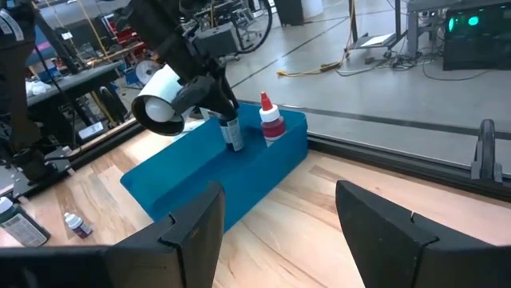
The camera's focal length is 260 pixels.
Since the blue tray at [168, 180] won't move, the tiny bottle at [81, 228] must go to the right in the image to meet it.
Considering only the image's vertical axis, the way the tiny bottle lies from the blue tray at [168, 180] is down.
